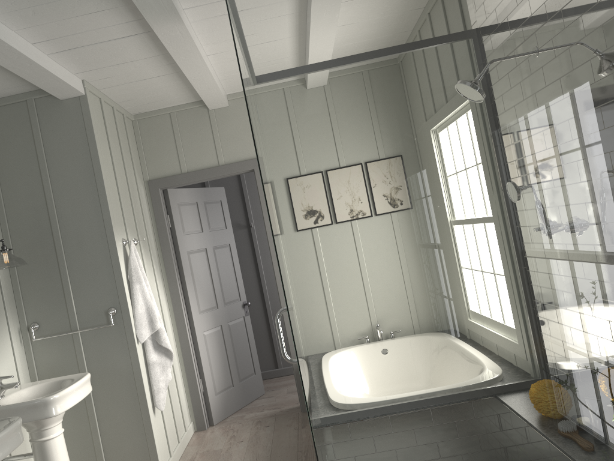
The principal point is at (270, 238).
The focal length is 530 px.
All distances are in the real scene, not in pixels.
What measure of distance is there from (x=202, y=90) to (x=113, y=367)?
2.09 metres

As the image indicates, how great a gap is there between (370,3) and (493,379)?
121 cm

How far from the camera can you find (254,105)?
1.65 meters

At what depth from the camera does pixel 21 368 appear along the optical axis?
11.5ft

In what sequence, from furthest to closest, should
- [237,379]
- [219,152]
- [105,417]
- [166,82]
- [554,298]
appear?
[237,379] > [219,152] > [166,82] > [105,417] > [554,298]

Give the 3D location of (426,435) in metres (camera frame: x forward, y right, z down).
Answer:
(1.62, 0.48, 0.60)

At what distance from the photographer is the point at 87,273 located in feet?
11.7

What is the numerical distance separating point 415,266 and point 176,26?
76.0 inches

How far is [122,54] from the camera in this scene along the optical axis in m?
3.27

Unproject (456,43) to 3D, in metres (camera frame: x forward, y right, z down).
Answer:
(1.61, 0.57, -0.59)

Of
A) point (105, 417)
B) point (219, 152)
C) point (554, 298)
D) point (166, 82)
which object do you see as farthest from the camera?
point (219, 152)

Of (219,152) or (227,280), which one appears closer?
(219,152)

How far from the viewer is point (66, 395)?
2.90 meters

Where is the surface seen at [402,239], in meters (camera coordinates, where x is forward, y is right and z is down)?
(1.62, 0.40, 0.00)

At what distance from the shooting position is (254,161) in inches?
178

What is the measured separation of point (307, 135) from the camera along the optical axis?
1.64 m

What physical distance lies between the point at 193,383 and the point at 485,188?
11.5 ft

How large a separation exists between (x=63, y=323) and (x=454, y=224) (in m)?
2.85

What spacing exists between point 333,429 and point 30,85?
3007 millimetres

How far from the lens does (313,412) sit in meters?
1.64

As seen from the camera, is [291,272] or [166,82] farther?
[166,82]

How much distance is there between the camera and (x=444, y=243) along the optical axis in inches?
63.6

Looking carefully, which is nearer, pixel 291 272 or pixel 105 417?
pixel 291 272
